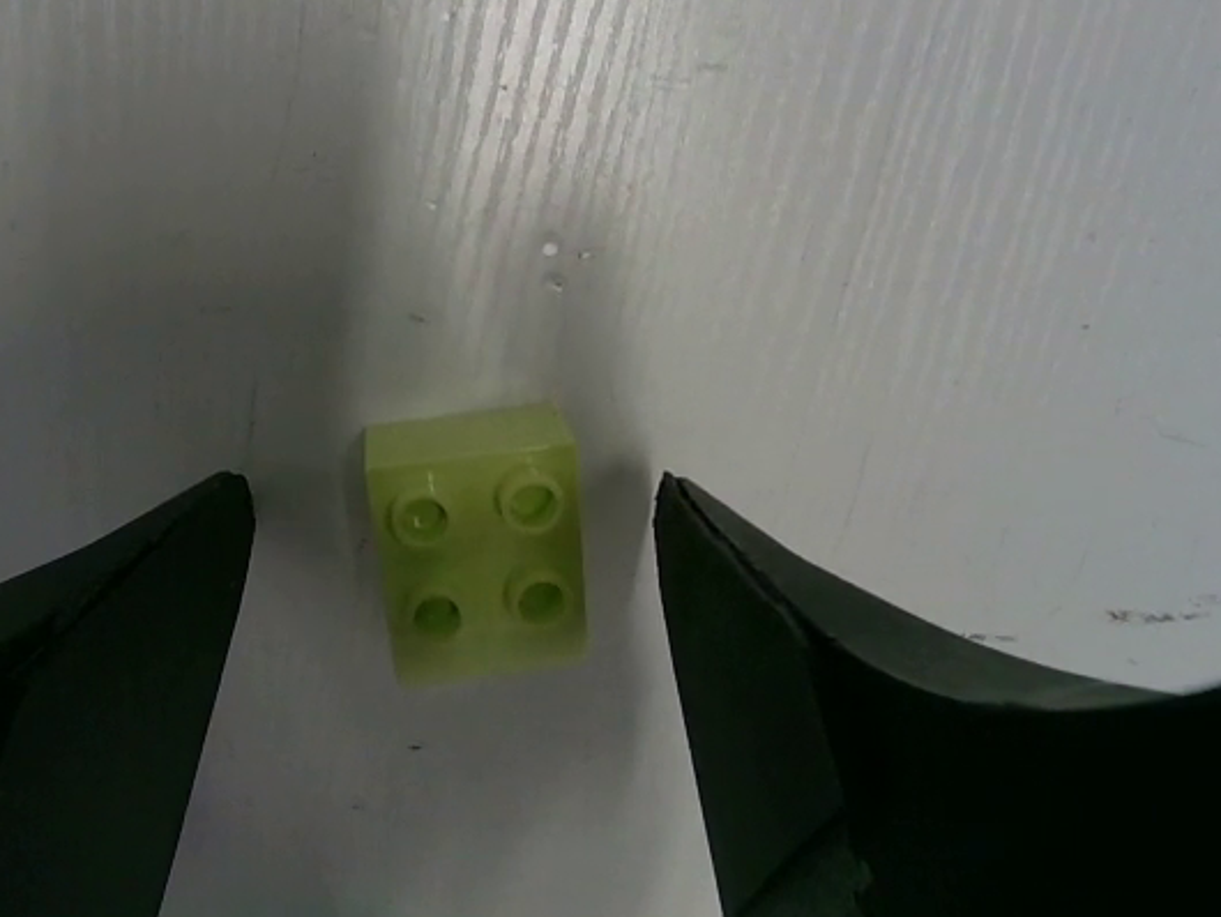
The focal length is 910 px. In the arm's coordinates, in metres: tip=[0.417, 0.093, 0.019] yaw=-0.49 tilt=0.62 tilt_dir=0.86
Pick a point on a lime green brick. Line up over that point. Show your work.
Lime green brick: pixel (478, 544)
Where the gripper would land: (451, 494)
Gap right in the image ≈ 0.003 m
Gap up in the image ≈ -0.003 m
Image right, in the arm's axes = (cos(yaw), sin(yaw)) = (cos(-0.49), sin(-0.49)) = (0.882, -0.471)
Image up, in the arm's axes = (-sin(yaw), cos(yaw)) = (0.471, 0.882)
Move = gap right * image right + gap up * image up = 0.003 * (0.882, -0.471) + (-0.003) * (0.471, 0.882) = (0.001, -0.004) m
Target = tip + move = (0.417, 0.093) + (0.001, -0.004) = (0.418, 0.089) m
Distance to move = sqrt(0.001^2 + (-0.004)^2) = 0.004 m
Already lined up (within 0.02 m)? 0.004 < 0.02, so yes
